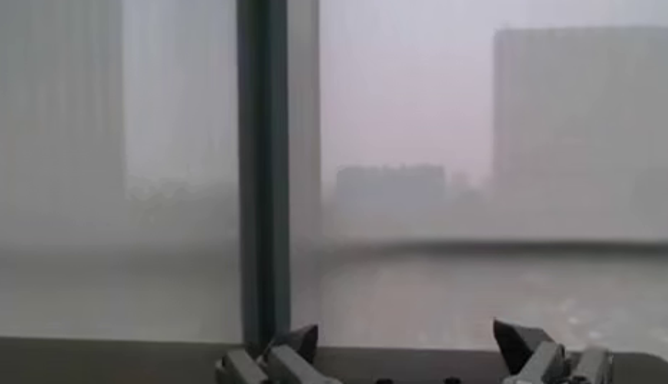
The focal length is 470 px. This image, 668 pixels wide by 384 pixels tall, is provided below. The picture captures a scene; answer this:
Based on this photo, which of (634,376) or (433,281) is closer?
(634,376)

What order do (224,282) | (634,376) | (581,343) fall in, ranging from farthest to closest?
(224,282) → (581,343) → (634,376)

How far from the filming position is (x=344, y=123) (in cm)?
94.6

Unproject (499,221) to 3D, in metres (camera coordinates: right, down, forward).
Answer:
(0.322, 0.057, 0.888)

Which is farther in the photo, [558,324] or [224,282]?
[224,282]

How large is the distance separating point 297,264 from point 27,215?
1.878 ft

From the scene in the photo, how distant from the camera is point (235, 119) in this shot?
3.185ft

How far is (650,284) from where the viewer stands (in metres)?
0.83

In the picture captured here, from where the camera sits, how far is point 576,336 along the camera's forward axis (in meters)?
0.85

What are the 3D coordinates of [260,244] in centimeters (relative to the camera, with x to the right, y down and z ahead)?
(-14.3, 10.5, 95.1)

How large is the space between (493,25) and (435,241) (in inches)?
16.86

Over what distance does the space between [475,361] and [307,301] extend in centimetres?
40.9

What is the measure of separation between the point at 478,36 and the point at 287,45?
14.58 inches

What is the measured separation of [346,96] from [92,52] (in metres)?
0.51

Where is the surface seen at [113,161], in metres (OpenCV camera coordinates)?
(-0.441, -0.060, 1.012)

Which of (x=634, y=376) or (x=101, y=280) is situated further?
(x=101, y=280)

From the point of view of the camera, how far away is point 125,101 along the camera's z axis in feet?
3.29

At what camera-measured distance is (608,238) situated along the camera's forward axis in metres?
0.85

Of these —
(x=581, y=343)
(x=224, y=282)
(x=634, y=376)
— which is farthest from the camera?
(x=224, y=282)

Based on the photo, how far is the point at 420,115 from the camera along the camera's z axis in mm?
919

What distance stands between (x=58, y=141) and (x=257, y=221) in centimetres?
44.4

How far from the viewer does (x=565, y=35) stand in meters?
0.87

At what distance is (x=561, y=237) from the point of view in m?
0.86
